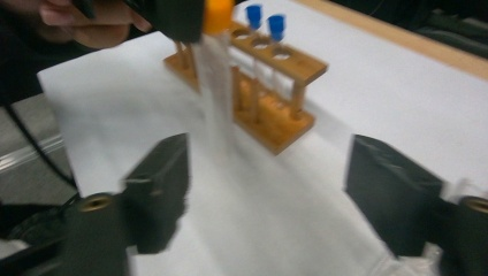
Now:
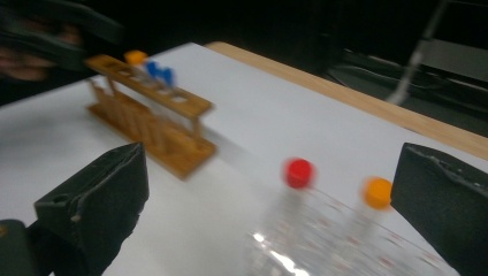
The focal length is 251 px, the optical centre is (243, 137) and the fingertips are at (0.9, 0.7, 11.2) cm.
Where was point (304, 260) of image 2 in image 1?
out of view
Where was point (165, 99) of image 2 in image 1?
[266, 56]
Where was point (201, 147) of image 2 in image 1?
[296, 117]
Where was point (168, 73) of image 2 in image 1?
[279, 21]
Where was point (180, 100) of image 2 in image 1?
[285, 58]
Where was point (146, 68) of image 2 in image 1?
[245, 15]
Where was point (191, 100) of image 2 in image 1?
[301, 59]
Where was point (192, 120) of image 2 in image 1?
[297, 83]
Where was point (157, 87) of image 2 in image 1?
[255, 41]
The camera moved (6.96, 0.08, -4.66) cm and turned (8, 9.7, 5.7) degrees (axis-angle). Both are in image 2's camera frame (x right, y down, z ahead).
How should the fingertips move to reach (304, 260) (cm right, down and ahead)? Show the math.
Match in image 1: out of view, so can't triangulate
Depth: about 17.9 cm
Right of the camera = (x - centre x) * depth / focal length = (304 - 243) * 17.9 / 251 = 4.4 cm
Down from the camera = (y - centre y) * depth / focal length = (260 - 137) * 17.9 / 251 = 8.8 cm
From the fingertips = (right, down, depth) - fingertips = (4.4, 8.8, 17.9) - (0.9, 0.7, 11.2) = (3.5, 8.1, 6.7) cm
Between the fingers? no
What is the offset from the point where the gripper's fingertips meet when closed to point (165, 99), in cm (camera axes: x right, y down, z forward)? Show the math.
Match in image 1: (266, 56)
Lens distortion: small
Corrected for the turn = (266, 56) rotated by (-8, -9.7, -5.7) degrees = (217, 93)
Parallax in x = 217 - 165 = 52 px
Pixels from centre = 217 - 243 = -26 px
Depth = (focal length * move right - pixels from centre * move ahead) / parallax = (251 * 6.96 - (-26) * (-4.66)) / 52 = (1746.96 - 121.16) / 52 = 1625.8 / 52 = 31.3 cm
Right of the camera = (x - centre x) * depth / focal length = (165 - 243) * 31.3 / 251 = -9.7 cm
Down from the camera = (y - centre y) * depth / focal length = (99 - 137) * 31.3 / 251 = -4.7 cm
From the fingertips = (right, down, depth) - fingertips = (-9.7, -4.7, 31.3) - (0.9, 0.7, 11.2) = (-10.6, -5.4, 20.1) cm
Between the fingers? no
